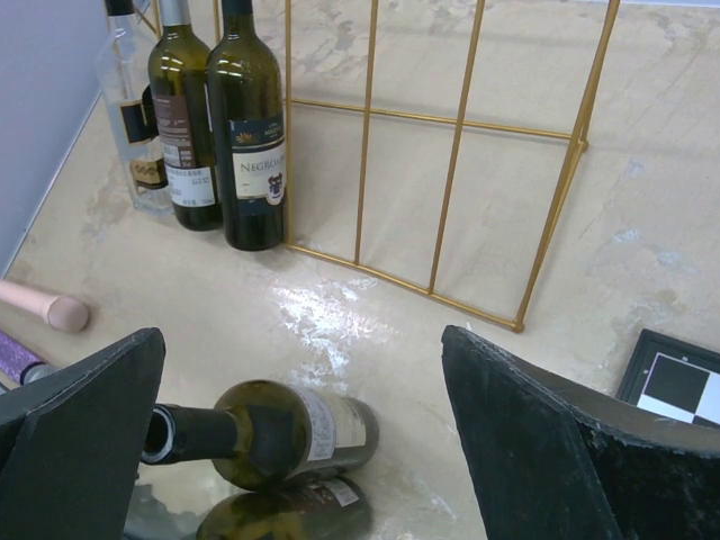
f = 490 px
In the approach direction, what's the distance between the fingertips and the wine bottle at <282, 433>? In centimeters, please. Answer in JSON.
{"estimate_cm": 5.8}

What's the sideways correction so the jaws line up with the wine bottle at <282, 433>? In centimeters, please. Answer in JSON. Count left as positive.
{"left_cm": 1.1}

